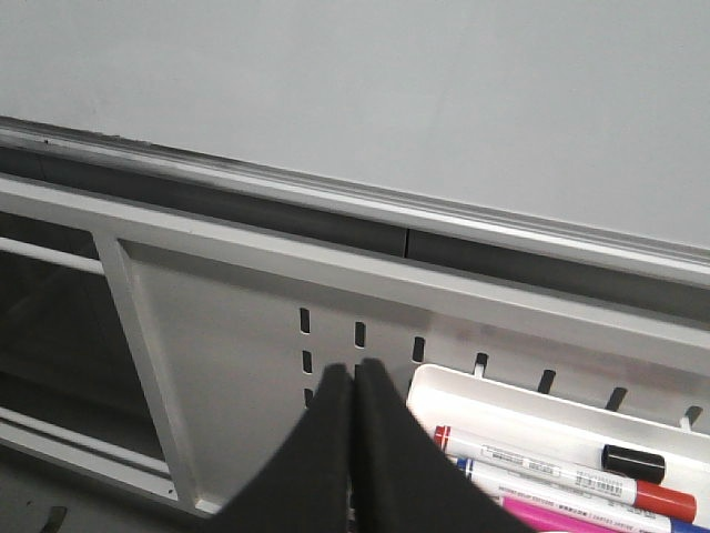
**Are the gripper fingertips closer than 53cm to the tray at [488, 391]?
[1] No
[2] Yes**
[2]

**Sideways distance, fingertips to the black cap?
[1] left: 17cm
[2] right: 17cm**
[2]

**How far should the fingers shift up or down, in the wrist frame, to be in line with the black cap?
[1] up: 16cm
[2] down: 16cm**
[2]

